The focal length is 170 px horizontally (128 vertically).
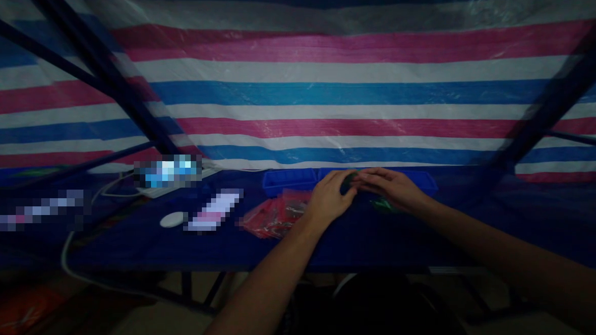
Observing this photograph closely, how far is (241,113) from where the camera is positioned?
1.799 ft

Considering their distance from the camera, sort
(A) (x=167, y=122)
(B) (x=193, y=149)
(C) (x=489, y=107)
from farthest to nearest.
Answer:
(B) (x=193, y=149)
(A) (x=167, y=122)
(C) (x=489, y=107)

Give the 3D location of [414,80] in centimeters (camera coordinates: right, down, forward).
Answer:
(33.1, -32.7, 44.0)

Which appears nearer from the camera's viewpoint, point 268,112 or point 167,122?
point 268,112

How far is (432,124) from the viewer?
505 mm

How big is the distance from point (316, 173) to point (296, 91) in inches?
13.04

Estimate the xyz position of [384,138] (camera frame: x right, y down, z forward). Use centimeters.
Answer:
(31.2, -13.9, 56.7)

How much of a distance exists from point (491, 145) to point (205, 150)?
1051 mm

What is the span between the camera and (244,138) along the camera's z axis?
24.14 inches

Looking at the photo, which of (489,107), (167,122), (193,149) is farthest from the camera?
(193,149)

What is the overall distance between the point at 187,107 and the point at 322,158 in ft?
1.60

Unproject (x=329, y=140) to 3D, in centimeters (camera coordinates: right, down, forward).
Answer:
(11.4, -12.5, 58.3)

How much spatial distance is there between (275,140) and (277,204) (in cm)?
30.5

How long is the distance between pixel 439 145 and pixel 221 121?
30.10 inches

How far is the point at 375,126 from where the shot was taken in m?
0.55

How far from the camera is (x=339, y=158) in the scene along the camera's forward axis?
608 millimetres

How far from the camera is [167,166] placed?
0.55 m

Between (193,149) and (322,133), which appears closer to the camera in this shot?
(322,133)

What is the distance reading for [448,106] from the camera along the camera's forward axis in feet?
1.53

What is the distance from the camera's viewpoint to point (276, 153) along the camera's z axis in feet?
2.06

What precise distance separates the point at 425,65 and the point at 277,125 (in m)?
0.47

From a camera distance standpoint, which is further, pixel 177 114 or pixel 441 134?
pixel 177 114

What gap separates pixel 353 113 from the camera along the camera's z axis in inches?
20.75
